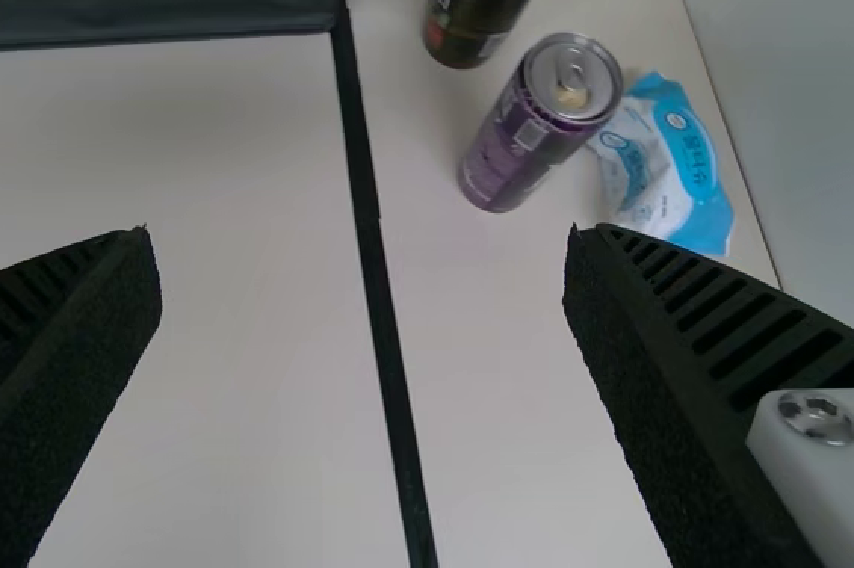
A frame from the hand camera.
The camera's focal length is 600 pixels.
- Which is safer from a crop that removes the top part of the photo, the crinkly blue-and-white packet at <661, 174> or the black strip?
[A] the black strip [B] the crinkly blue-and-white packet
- A
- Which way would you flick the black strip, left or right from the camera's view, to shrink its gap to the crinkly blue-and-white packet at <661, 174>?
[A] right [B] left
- A
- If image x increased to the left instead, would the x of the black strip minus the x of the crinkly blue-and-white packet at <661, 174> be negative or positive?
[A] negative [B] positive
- B
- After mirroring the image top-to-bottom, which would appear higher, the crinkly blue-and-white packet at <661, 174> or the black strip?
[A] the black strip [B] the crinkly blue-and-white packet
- A
